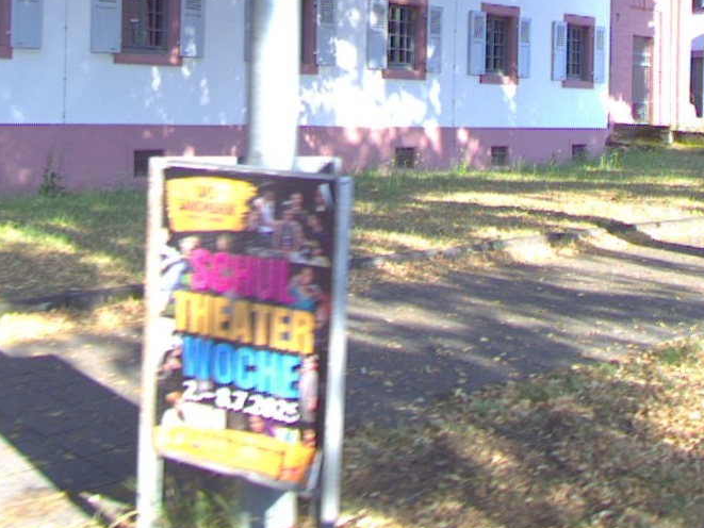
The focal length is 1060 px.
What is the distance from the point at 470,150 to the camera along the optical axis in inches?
921

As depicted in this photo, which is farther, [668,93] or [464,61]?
[668,93]

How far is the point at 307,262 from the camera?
7839 millimetres

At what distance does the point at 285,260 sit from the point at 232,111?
36.4ft

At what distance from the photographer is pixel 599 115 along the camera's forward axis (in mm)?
26994

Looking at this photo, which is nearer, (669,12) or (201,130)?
(201,130)

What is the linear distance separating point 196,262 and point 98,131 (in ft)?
31.9

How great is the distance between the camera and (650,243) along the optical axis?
34.3 ft

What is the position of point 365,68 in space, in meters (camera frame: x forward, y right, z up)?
(20.87, 0.27, 3.73)

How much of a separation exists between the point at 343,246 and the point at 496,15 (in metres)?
16.6

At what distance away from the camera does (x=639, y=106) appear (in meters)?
29.9

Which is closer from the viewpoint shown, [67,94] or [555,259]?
[555,259]

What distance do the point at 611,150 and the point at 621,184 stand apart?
7.69 metres

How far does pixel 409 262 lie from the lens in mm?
8632

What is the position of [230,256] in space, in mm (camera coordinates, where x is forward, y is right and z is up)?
(8049, -924, 61)

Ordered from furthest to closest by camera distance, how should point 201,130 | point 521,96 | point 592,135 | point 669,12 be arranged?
point 669,12
point 592,135
point 521,96
point 201,130

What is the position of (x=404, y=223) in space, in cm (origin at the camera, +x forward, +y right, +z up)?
(1030, 49, 39)

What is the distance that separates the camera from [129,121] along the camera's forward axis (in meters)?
17.0

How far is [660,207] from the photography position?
12.3 metres

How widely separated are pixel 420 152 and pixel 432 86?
1.41m

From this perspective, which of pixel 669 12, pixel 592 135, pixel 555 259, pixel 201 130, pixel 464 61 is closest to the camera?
pixel 555 259

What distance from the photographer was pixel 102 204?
1147cm

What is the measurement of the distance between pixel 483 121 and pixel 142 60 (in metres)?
9.14
